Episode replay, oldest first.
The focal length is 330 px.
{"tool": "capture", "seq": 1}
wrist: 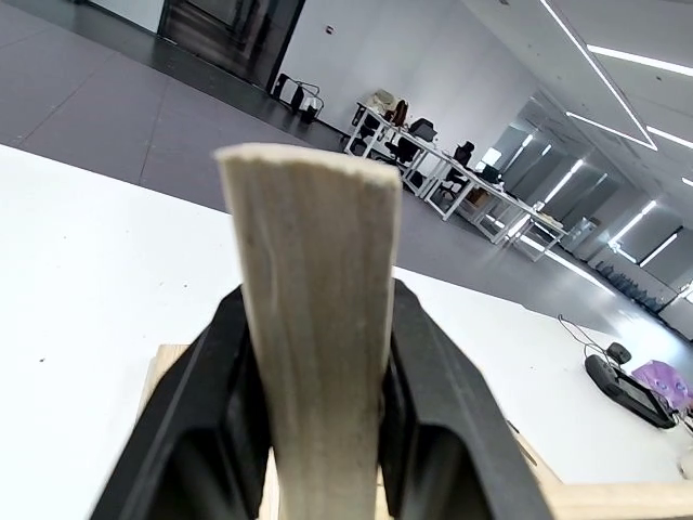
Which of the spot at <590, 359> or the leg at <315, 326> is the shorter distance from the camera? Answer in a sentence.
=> Checking the spot at <590, 359> against the leg at <315, 326>, the one with less depth is the leg at <315, 326>.
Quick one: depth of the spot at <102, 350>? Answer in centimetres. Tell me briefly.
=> The spot at <102, 350> is at a depth of 23.3 cm.
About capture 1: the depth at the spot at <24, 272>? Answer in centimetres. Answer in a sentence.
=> In camera coordinates, the spot at <24, 272> has a depth of 24.6 cm.
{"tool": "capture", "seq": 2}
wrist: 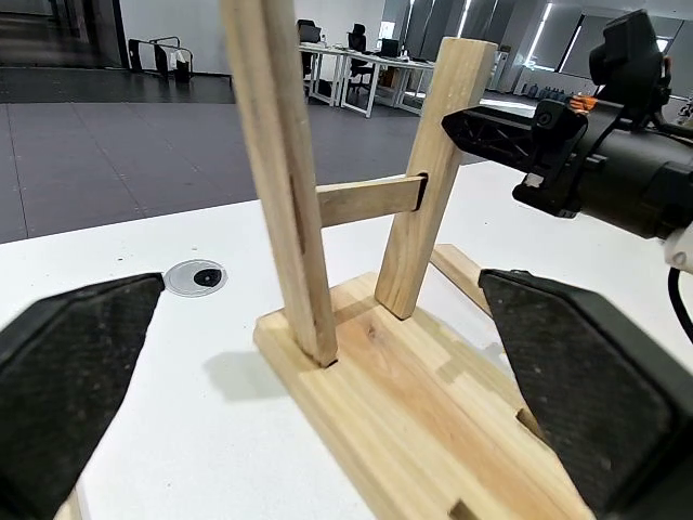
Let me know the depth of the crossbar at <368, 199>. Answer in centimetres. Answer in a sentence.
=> The camera is separated from the crossbar at <368, 199> by 22.6 cm.
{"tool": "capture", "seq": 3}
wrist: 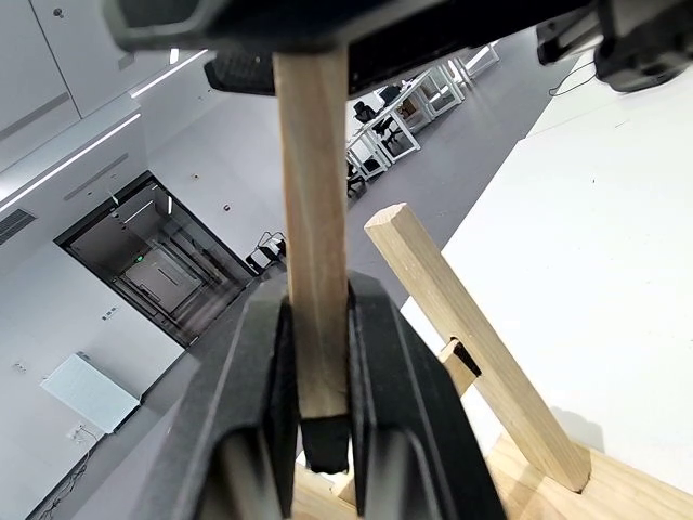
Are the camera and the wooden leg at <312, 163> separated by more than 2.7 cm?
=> yes
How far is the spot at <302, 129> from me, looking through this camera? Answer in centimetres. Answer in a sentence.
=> From the lens, the spot at <302, 129> is about 6.4 cm away.
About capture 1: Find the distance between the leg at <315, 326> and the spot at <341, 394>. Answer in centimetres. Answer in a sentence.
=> The distance from the leg at <315, 326> to the spot at <341, 394> is 1.6 cm.
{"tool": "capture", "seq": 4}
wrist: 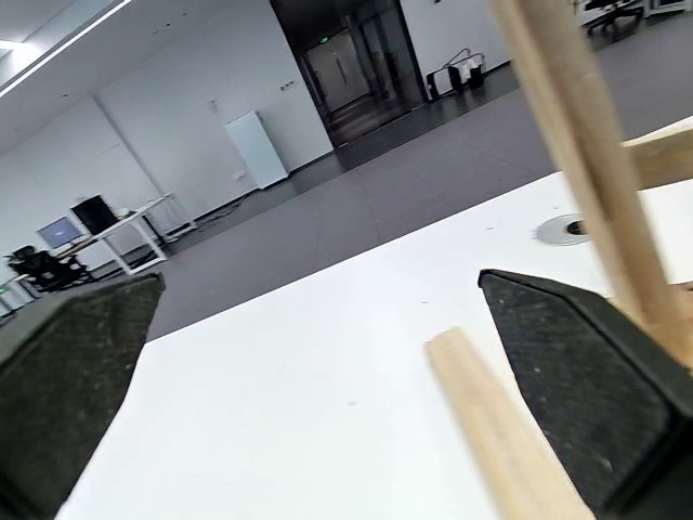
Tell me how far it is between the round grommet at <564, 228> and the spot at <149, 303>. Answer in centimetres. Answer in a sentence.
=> As the crow flies, the round grommet at <564, 228> to the spot at <149, 303> is 42.1 cm.
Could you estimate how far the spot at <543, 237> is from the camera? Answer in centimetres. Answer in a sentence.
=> The camera is separated from the spot at <543, 237> by 37.7 cm.
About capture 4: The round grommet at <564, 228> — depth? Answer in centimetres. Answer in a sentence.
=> The round grommet at <564, 228> lies at roughly 37.3 cm from the camera.
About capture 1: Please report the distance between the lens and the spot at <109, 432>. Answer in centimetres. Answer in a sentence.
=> The distance from the camera to the spot at <109, 432> is 19.7 cm.
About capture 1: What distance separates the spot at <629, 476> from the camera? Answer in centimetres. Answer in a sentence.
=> The spot at <629, 476> has a depth from the camera of 48.2 cm.
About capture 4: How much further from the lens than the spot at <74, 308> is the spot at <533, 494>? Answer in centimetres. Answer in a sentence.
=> Along the viewing axis, the spot at <533, 494> lies beyond the spot at <74, 308> by 11.6 cm.
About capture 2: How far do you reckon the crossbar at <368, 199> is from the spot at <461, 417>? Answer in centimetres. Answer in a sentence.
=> The distance from the crossbar at <368, 199> to the spot at <461, 417> is 16.7 cm.
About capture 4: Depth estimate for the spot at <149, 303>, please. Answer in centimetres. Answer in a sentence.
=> The camera is separated from the spot at <149, 303> by 8.7 cm.
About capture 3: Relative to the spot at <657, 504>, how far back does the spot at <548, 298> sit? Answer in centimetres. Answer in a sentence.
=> Measured from the camera, the spot at <548, 298> sits behind the spot at <657, 504> by 20.8 cm.
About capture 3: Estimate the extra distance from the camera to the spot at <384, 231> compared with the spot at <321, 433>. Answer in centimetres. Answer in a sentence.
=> The range offset of the spot at <384, 231> beyond the spot at <321, 433> is 12.8 cm.
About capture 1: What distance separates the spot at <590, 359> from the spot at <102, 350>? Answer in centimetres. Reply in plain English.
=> Straight-line distance, the spot at <590, 359> to the spot at <102, 350>: 91.0 cm.
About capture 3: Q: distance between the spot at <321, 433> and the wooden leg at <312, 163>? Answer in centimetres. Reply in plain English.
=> Straight-line distance, the spot at <321, 433> to the wooden leg at <312, 163>: 6.4 cm.
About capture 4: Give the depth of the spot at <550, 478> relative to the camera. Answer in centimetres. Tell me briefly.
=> The scene depth at the spot at <550, 478> is 18.1 cm.
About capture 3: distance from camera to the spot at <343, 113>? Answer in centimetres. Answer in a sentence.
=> The distance from the camera to the spot at <343, 113> comes out to 6.5 cm.
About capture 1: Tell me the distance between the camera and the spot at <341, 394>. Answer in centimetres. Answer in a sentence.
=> The camera sees the spot at <341, 394> at a depth of 6.4 cm.
